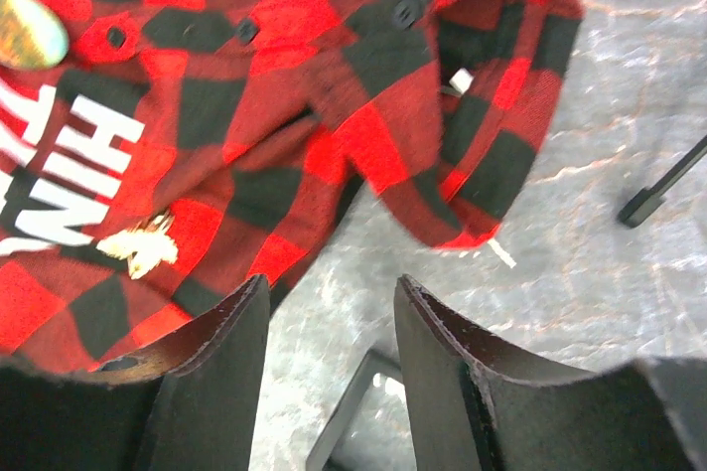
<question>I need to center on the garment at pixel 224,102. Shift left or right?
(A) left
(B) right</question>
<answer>A</answer>
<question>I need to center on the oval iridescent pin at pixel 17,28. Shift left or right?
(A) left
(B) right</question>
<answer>A</answer>
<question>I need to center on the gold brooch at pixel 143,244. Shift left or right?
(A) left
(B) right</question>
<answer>A</answer>
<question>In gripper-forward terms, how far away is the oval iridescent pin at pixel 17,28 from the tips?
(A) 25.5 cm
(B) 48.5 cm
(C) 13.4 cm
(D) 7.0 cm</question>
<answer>C</answer>
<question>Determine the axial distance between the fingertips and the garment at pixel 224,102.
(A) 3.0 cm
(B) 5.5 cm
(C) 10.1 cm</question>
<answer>C</answer>
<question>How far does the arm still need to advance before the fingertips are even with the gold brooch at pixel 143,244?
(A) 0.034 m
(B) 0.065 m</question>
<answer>B</answer>
